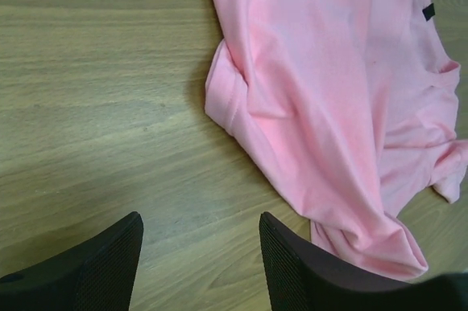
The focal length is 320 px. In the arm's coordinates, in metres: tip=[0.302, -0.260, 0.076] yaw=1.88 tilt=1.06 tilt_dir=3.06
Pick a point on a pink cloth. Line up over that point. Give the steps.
Pink cloth: at (333, 80)
Where the gripper would land: (147, 210)
Gap right in the image ≈ 0.174 m
Gap up in the image ≈ 0.114 m
Image right, in the arm's axes = (cos(yaw), sin(yaw)) = (cos(1.88), sin(1.88)) = (-0.304, 0.953)
Image up, in the arm's axes = (-sin(yaw), cos(yaw)) = (-0.953, -0.304)
Move = gap right × image right + gap up × image up = 0.174 × (-0.304, 0.953) + 0.114 × (-0.953, -0.304) = (-0.162, 0.131) m
Goal = tip + move = (0.302, -0.260) + (-0.162, 0.131) = (0.140, -0.129) m
Length of the move = √((-0.162)² + 0.131²) = 0.208 m
Lined up already (within 0.02 m)? 0.208 ≥ 0.02, so no
